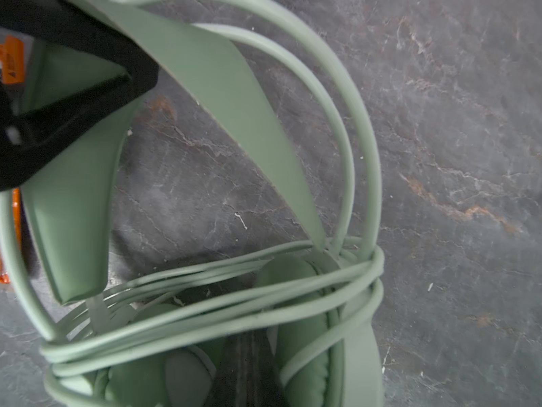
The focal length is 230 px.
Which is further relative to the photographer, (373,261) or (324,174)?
(324,174)

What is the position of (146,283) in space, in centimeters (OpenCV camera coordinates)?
(-8.9, 5.3, 15.3)

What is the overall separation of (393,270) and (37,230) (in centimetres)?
26.6

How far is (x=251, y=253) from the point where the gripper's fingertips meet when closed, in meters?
0.091

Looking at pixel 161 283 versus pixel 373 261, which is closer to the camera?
pixel 373 261

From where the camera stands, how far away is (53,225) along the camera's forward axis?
0.092 metres

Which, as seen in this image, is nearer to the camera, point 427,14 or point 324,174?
point 324,174

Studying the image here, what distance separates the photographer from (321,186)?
0.204 m

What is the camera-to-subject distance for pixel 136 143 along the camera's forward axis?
0.499 ft

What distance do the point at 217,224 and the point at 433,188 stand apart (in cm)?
21.7

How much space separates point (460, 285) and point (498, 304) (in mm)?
61

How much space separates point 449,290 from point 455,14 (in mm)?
261

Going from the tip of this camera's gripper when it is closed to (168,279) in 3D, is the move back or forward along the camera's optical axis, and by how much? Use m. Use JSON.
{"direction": "forward", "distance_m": 0.062}

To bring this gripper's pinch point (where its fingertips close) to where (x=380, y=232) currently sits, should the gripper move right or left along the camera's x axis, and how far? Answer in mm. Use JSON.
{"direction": "right", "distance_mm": 113}

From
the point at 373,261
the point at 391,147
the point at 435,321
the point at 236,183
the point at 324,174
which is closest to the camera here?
the point at 373,261

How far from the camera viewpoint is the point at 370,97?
21.9 cm

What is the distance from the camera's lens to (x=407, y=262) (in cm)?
23.9

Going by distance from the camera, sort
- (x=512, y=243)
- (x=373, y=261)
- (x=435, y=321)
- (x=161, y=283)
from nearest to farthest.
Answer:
(x=373, y=261), (x=161, y=283), (x=435, y=321), (x=512, y=243)

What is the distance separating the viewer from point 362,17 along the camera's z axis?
0.214m

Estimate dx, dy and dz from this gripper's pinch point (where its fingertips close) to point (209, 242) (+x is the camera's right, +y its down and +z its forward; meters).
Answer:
(-0.036, -0.022, 0.078)

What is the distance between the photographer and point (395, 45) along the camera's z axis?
227 mm

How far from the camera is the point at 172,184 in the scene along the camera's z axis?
161mm

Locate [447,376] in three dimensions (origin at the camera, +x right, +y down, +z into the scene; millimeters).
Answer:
(181, 169, 262)

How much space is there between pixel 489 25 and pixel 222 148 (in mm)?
311

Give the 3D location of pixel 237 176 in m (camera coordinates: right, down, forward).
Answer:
(-0.027, -0.020, 0.178)

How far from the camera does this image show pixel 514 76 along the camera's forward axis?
11.12 inches
